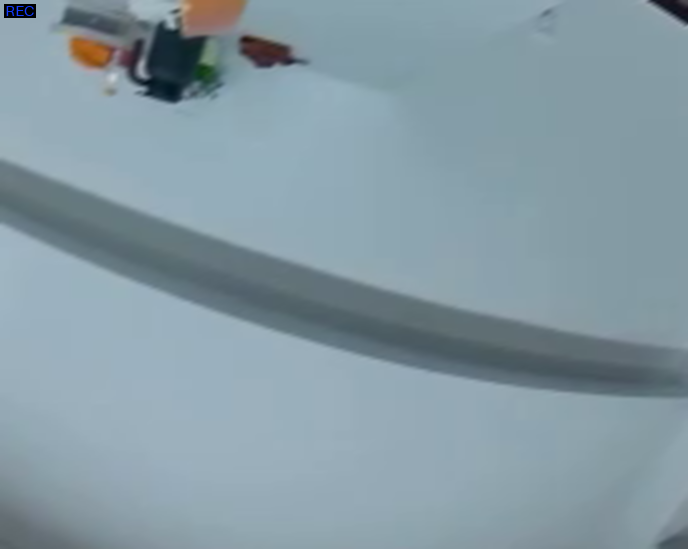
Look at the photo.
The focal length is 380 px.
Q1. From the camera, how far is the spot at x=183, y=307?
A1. 0.966 m

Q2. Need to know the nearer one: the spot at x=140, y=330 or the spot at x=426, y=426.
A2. the spot at x=140, y=330

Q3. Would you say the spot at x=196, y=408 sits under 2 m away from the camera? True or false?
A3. true

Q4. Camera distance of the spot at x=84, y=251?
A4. 0.933 m

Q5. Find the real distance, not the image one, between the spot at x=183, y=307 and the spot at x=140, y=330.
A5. 0.149 m

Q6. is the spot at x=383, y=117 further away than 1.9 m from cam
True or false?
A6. false

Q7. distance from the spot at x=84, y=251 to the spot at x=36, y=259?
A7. 0.148 m

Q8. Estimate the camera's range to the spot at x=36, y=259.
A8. 0.878 m

